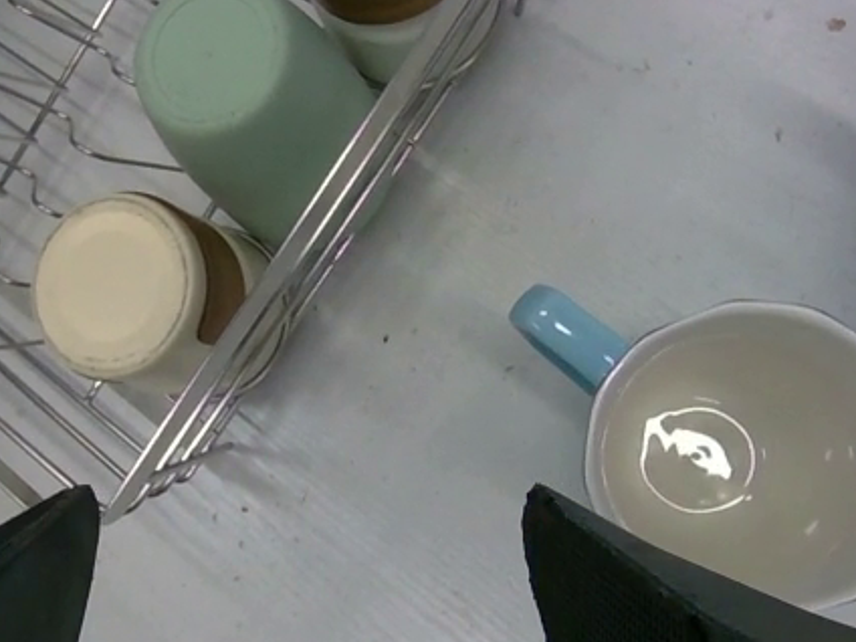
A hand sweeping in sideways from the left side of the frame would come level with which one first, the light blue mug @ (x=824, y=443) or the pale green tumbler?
the pale green tumbler
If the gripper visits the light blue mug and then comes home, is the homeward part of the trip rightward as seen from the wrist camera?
no
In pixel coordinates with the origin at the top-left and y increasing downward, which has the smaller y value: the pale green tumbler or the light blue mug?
the pale green tumbler
